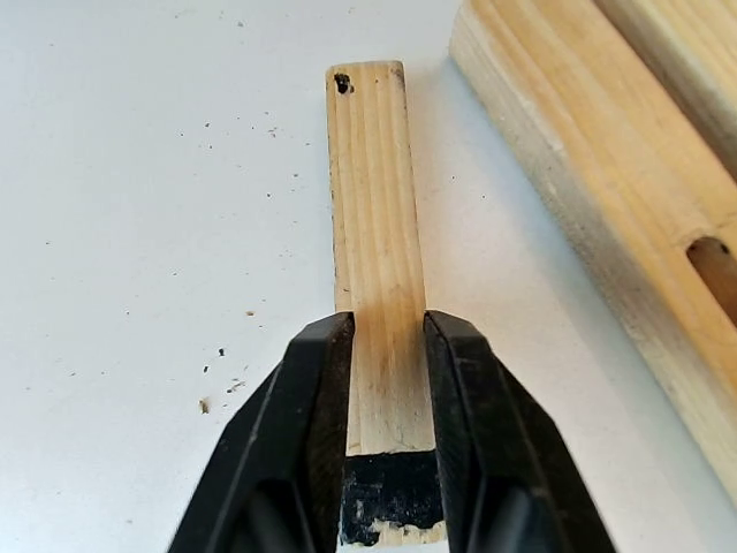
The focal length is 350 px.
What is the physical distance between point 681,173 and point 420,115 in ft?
0.27

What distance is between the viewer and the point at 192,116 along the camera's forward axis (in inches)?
5.20

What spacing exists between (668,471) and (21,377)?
0.668 feet

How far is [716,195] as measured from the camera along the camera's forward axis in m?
0.09

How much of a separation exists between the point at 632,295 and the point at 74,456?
172 mm

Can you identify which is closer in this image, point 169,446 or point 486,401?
point 486,401

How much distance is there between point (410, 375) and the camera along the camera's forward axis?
0.10 meters

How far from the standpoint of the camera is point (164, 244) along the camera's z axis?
4.76 inches

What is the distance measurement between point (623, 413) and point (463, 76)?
127 mm

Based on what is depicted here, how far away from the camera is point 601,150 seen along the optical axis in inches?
3.83

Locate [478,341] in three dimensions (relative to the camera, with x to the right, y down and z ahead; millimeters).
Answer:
(21, 9, 74)

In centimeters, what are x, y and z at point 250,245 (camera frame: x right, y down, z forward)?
(-4.4, -1.8, 12.0)

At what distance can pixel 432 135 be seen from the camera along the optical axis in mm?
128

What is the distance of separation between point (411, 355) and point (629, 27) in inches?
5.12

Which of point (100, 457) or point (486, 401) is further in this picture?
point (100, 457)

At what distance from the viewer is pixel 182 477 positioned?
106 mm

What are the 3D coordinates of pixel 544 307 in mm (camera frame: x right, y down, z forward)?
(53, 3, 113)

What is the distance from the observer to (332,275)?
0.387 ft

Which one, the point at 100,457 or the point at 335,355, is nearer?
the point at 335,355

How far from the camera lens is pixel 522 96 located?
0.346 feet

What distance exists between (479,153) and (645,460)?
111 mm
